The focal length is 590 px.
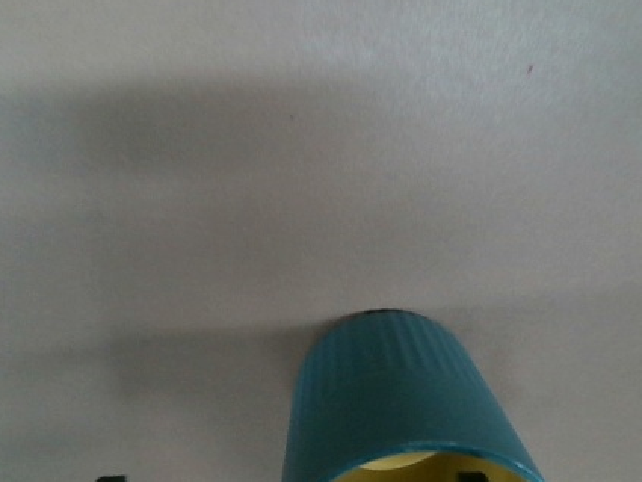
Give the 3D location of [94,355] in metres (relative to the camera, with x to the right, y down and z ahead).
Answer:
(-0.089, 0.045, 0.229)

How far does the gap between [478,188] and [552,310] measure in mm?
58

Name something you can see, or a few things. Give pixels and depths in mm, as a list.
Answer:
- dark teal cup [396, 395]: 167 mm

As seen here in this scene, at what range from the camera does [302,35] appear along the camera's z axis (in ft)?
0.658

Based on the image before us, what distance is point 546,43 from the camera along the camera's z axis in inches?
7.90

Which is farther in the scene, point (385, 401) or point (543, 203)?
point (543, 203)

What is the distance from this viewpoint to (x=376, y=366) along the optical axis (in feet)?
0.606

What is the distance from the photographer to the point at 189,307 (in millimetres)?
224

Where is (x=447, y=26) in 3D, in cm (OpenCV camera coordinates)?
(4.3, -7.2, 20.0)

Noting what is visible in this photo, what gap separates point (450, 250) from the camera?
21.8cm

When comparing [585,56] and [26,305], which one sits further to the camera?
[26,305]

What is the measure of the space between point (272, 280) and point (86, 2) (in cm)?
11.3

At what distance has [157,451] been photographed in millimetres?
239

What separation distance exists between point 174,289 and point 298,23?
105mm

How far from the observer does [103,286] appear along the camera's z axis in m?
0.222

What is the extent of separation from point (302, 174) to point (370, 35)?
0.052 metres

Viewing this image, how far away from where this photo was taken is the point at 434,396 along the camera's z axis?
166mm

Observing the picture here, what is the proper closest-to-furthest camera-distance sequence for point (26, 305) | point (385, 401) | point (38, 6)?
1. point (385, 401)
2. point (38, 6)
3. point (26, 305)
